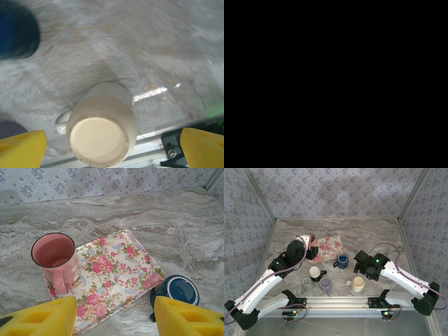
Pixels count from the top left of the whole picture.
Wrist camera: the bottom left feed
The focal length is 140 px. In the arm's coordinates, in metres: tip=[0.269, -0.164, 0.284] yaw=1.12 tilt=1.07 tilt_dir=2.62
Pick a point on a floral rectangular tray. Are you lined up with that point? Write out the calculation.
Floral rectangular tray: at (116, 269)
Going straight down, the gripper lands at: (101, 335)
Offset right in the picture: about 0.032 m
Offset up in the picture: about 0.166 m
Picture right, in the arm's axes = (cos(yaw), sin(yaw)) = (cos(1.12), sin(1.12)) = (0.436, 0.900)
Picture up, in the arm's axes = (-sin(yaw), cos(yaw)) = (-0.900, 0.436)
Move = offset right * picture right + offset up * picture up = 0.032 * (0.436, 0.900) + 0.166 * (-0.900, 0.436) = (-0.135, 0.101) m
New position = tip + move = (0.269, -0.164) + (-0.135, 0.101) = (0.134, -0.063) m
Distance to move = sqrt((-0.135)^2 + 0.101^2) = 0.169 m
Lined up (within 0.02 m)? 0.169 >= 0.02, so no
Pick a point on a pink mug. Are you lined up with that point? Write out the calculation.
Pink mug: at (56, 259)
Going straight down, the gripper lands at: (101, 335)
Offset right in the picture: about -0.129 m
Offset up in the picture: about 0.168 m
Picture right, in the arm's axes = (cos(yaw), sin(yaw)) = (cos(1.12), sin(1.12)) = (0.436, 0.900)
Picture up, in the arm's axes = (-sin(yaw), cos(yaw)) = (-0.900, 0.436)
Move = offset right * picture right + offset up * picture up = -0.129 * (0.436, 0.900) + 0.168 * (-0.900, 0.436) = (-0.207, -0.043) m
New position = tip + move = (0.269, -0.164) + (-0.207, -0.043) = (0.062, -0.207) m
Distance to move = sqrt((-0.207)^2 + (-0.043)^2) = 0.211 m
Lined up (within 0.02 m)? 0.211 >= 0.02, so no
